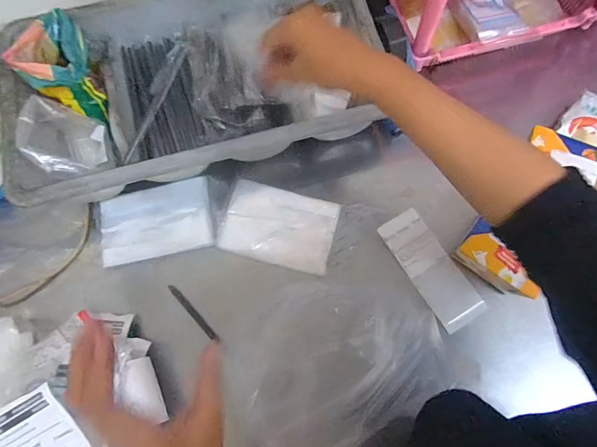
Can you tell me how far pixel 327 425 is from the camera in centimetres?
41.1

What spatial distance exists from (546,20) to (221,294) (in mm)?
659

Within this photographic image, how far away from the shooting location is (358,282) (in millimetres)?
514

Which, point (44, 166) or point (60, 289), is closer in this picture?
point (44, 166)

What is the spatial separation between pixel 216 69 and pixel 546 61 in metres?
0.53

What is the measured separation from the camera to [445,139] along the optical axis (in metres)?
0.32

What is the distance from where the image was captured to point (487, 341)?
1.570 ft

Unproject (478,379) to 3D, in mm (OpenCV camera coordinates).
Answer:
(234, 204, 479)

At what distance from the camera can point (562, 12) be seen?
0.58m

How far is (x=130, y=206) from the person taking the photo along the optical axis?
0.56m

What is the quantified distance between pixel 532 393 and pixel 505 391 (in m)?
0.03

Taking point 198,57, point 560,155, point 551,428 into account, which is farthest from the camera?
point 198,57

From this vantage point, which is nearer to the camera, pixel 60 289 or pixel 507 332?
pixel 507 332

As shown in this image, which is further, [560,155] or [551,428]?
[560,155]

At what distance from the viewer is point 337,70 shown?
33.5 centimetres

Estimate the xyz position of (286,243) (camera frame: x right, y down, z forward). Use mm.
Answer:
(-16, 27, 520)

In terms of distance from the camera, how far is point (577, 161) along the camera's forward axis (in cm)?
45.1

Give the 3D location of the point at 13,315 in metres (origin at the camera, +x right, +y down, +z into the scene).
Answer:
(-0.396, 0.129, 0.551)

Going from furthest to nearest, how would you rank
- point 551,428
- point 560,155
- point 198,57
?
point 198,57 > point 560,155 > point 551,428

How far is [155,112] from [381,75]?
353 millimetres

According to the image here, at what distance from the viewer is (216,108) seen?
0.50 meters

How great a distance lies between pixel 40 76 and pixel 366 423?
1.845ft

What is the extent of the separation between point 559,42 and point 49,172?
2.493ft
